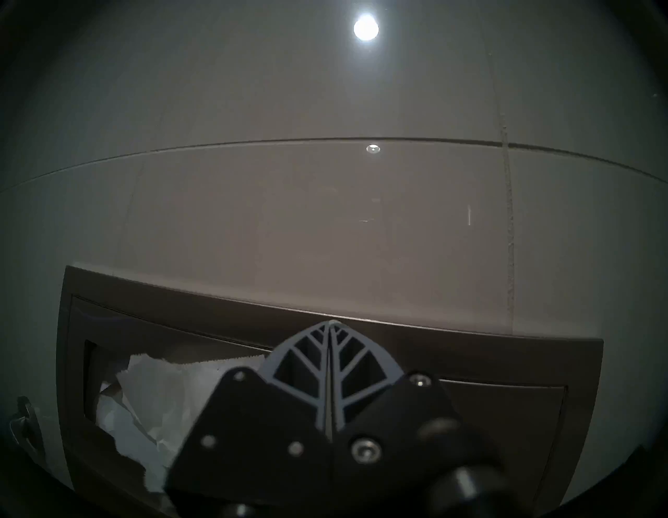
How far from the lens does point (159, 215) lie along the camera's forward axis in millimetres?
198

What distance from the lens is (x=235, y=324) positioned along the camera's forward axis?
0.159 m

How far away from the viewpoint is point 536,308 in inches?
5.11

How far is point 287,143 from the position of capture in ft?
0.605

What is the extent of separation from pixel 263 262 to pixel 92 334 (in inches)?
6.83

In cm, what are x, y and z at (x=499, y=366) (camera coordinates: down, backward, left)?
(5.8, -12.3, -9.0)

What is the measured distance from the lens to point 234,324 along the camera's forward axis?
0.159 metres

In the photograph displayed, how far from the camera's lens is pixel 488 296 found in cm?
13.7

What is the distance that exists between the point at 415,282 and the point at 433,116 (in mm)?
116

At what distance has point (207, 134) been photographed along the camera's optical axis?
204 mm

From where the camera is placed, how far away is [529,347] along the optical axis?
0.121 meters

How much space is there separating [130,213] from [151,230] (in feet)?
0.119

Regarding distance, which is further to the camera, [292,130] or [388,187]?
[292,130]

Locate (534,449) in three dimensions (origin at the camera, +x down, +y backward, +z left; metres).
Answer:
(0.106, -0.107, -0.113)

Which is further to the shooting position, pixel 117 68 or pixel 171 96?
pixel 117 68

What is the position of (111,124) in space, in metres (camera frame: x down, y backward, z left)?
(-0.157, -0.247, 0.258)

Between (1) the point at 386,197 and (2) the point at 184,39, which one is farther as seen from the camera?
(2) the point at 184,39

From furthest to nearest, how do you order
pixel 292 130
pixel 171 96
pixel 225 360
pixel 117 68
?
pixel 117 68 → pixel 171 96 → pixel 292 130 → pixel 225 360

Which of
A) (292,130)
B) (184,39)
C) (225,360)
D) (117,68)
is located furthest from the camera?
(117,68)

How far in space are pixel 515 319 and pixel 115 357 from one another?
30.7 cm

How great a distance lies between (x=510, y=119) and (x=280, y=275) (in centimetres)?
19.0

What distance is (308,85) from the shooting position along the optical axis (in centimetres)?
19.2

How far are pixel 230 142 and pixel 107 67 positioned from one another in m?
0.350
